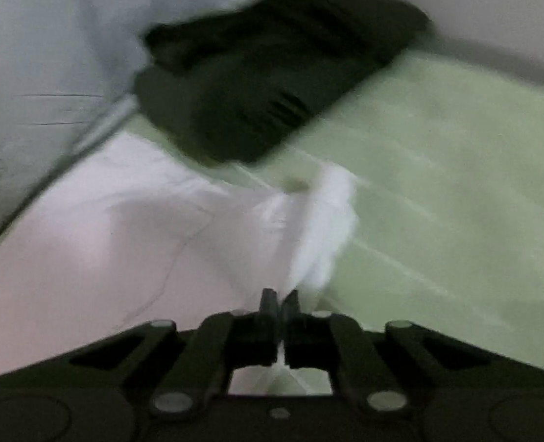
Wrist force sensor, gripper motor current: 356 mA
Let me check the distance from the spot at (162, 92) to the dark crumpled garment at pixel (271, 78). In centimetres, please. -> about 9.5 cm
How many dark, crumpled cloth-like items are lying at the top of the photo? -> There is one such item.
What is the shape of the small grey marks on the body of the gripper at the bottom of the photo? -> Round or oval
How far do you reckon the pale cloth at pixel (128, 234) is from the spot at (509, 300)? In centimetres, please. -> about 27.4 cm
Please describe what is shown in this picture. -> A black gripper is positioned over a pale, pinkish-white cloth on a green surface marked with light lines, with a dark cloth-like item lying behind it.
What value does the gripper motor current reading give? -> 356 mA
